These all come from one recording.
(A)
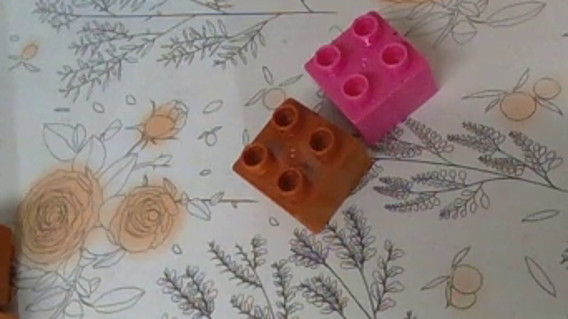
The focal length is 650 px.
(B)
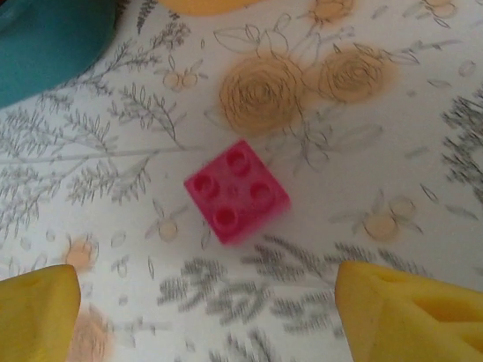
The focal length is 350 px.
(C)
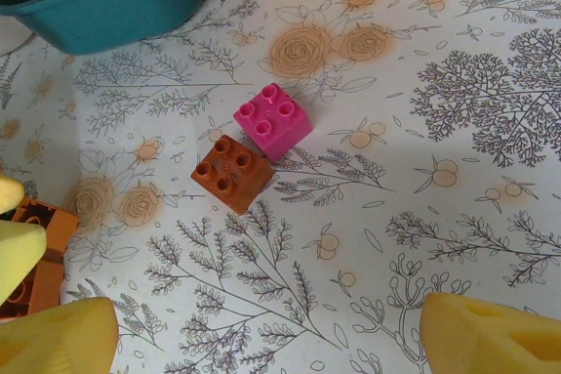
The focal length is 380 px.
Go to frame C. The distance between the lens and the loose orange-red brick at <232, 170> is 8.1 inches.
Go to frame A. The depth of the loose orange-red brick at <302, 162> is 8.2 inches.
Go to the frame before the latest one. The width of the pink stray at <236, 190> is 1.2 inches.
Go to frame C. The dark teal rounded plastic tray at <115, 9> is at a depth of 10.1 inches.
